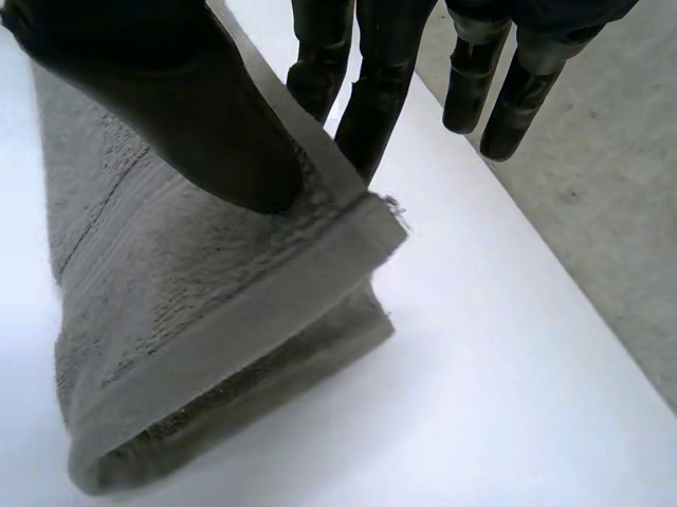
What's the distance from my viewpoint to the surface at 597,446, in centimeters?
43.3 cm
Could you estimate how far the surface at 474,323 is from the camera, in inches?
17.9 in
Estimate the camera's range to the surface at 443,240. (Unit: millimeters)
513 mm
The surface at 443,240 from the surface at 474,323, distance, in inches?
4.4 in
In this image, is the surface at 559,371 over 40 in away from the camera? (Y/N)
N
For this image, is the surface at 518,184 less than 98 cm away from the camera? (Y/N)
Y
